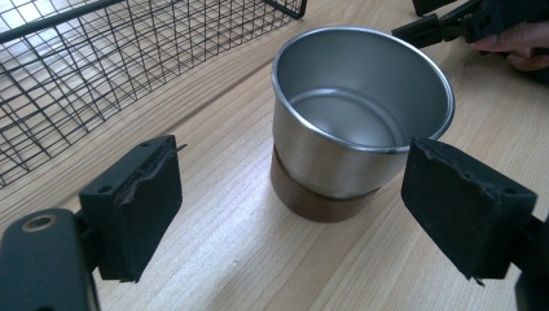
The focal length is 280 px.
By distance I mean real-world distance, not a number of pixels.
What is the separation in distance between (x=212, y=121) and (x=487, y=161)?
0.676 feet

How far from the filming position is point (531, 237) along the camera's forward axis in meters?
0.060

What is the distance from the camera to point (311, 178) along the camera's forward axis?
0.130 metres

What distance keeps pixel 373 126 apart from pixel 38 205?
0.201 m

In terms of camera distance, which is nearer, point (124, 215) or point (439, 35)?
point (124, 215)

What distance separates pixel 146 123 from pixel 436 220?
19.0cm

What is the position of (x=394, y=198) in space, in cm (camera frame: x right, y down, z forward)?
(7.9, 2.9, 18.3)

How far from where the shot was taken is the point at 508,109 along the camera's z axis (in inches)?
9.40

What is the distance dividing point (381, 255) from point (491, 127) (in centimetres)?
15.4

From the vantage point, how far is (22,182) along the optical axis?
6.76 inches

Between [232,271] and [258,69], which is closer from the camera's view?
[232,271]

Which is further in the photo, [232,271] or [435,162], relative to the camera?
[232,271]

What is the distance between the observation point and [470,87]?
252 millimetres

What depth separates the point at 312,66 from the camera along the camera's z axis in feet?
0.502

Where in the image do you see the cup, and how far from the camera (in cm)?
[359,117], 16.1 cm

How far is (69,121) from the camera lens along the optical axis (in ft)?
0.653

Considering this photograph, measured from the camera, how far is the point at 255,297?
0.145m

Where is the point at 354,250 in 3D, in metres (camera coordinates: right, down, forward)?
(0.047, 0.055, 0.162)
